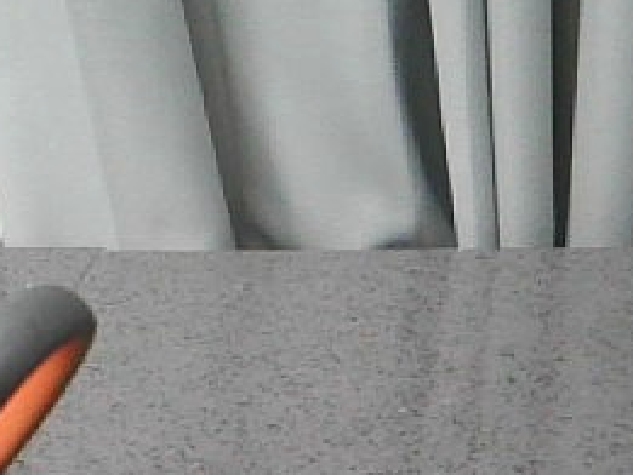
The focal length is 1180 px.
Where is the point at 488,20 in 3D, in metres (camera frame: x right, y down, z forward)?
(0.079, -0.101, 0.578)

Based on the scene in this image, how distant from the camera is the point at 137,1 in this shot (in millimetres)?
572

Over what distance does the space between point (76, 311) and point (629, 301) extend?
15.49 inches

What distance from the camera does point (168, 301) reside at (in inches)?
21.92

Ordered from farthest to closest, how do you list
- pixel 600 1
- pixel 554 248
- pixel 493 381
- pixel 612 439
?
pixel 554 248
pixel 600 1
pixel 493 381
pixel 612 439

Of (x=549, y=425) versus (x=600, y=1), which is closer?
(x=549, y=425)

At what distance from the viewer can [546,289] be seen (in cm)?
55.5

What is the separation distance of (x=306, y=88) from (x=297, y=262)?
94 mm

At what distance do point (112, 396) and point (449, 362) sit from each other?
139 millimetres

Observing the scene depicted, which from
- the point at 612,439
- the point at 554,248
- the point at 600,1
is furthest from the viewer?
the point at 554,248

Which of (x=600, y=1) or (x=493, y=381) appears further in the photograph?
(x=600, y=1)

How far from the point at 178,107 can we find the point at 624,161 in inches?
8.69

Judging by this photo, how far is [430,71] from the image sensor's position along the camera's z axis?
61.8 centimetres

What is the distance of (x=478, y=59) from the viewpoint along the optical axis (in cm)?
58.1

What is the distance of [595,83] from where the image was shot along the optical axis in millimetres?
595

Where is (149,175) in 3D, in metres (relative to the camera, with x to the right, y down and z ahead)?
(-0.086, -0.032, 0.605)

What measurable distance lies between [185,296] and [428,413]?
5.90 inches

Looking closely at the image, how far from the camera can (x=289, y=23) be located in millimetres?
608

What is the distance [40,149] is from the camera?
2.007ft

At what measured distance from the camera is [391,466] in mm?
425

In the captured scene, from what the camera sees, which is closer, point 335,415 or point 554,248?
point 335,415

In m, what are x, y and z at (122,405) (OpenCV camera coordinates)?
(-0.078, 0.068, 0.470)

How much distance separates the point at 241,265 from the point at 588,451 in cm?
21.6
